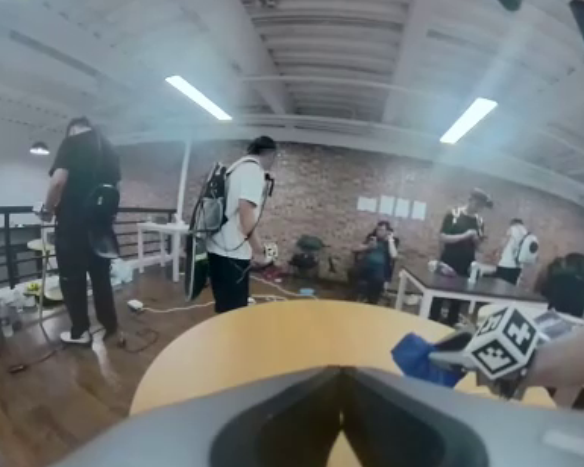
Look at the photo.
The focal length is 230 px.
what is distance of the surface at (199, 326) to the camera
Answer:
0.62 m
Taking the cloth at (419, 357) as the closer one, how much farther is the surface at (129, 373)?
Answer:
0.85 m
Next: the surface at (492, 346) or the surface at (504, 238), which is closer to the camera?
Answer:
The surface at (492, 346)
